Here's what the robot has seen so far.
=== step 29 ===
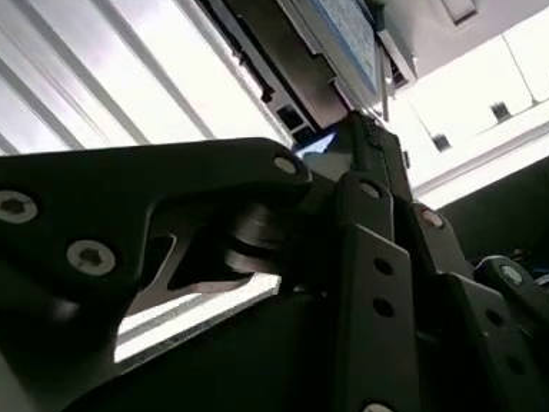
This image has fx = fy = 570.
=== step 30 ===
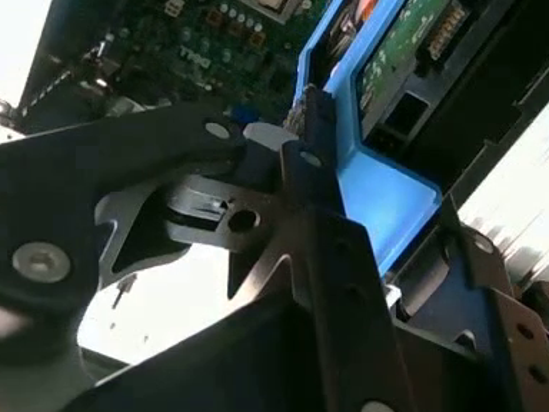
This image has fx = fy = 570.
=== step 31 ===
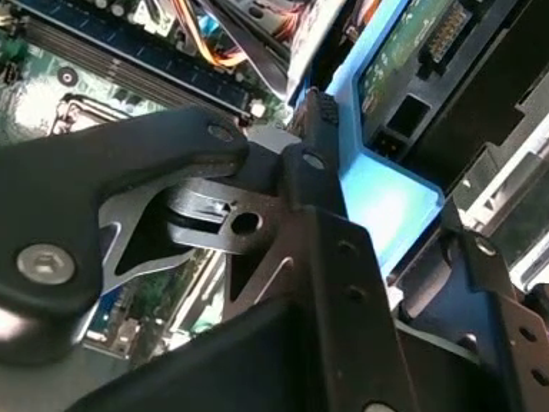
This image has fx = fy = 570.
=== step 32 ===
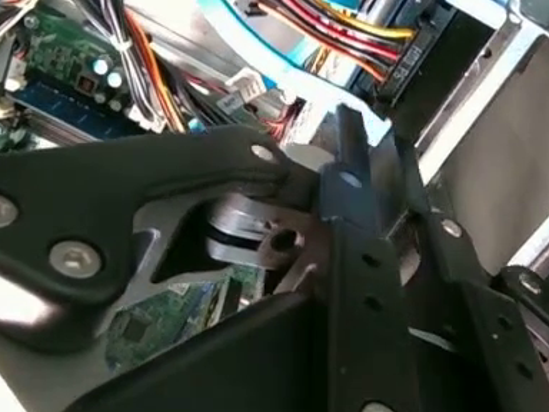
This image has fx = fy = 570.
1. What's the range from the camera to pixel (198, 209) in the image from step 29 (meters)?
Maybe 0.10 meters.
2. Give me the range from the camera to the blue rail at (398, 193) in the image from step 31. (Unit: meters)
0.13 meters.
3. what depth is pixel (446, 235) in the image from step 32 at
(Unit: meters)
The camera is 0.12 meters from pixel (446, 235) in the image from step 32.
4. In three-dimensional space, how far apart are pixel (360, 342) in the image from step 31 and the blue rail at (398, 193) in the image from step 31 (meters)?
Straight line: 0.06 meters.
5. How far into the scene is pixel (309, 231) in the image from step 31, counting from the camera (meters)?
Approximately 0.09 meters.
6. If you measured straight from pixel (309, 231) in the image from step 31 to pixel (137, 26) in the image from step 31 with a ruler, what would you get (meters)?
About 0.26 meters apart.
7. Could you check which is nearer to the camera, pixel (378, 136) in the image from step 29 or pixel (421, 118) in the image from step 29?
Should be pixel (378, 136) in the image from step 29.
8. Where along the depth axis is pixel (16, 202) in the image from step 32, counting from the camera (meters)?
Roughly 0.08 meters.
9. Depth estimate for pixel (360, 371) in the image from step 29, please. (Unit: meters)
It's about 0.07 meters away.
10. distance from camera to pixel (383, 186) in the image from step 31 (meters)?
Around 0.13 meters.
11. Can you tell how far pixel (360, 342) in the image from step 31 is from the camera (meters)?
Looks like 0.07 meters.
